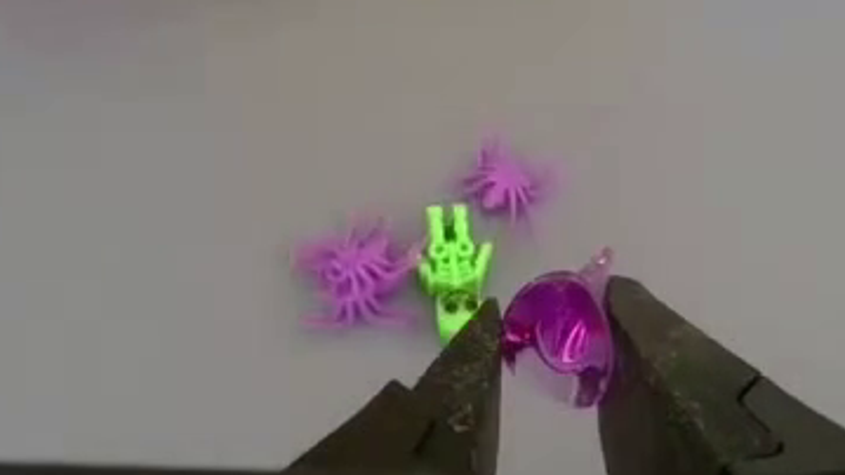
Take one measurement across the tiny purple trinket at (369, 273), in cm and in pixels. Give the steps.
Physical size ≈ 2.5 cm
Edge pixels: (310, 278), (411, 270)
Size in the image = √((411 - 310)² + (278 - 270)²) = 101 px
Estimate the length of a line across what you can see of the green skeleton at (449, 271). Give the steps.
Physical size ≈ 1.6 cm
Edge pixels: (419, 268), (485, 276)
Size in the image = √((485 - 419)² + (276 - 268)²) = 66 px
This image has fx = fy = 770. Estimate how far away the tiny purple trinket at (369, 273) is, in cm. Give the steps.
Distance from the camera = focal length · physical size / size in the image = 770 · 2.5 / 101 = 19.1 cm
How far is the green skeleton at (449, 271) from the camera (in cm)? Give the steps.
Distance from the camera = focal length · physical size / size in the image = 770 · 1.6 / 66 = 18.7 cm
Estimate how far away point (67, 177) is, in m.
0.20
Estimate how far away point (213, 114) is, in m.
0.21
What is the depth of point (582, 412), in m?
0.18
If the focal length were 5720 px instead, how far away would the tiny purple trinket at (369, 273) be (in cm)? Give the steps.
Distance from the camera = focal length · physical size / size in the image = 5720 · 2.5 / 101 = 141.6 cm
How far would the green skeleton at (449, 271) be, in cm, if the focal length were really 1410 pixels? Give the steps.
Distance from the camera = focal length · physical size / size in the image = 1410 · 1.6 / 66 = 34.2 cm
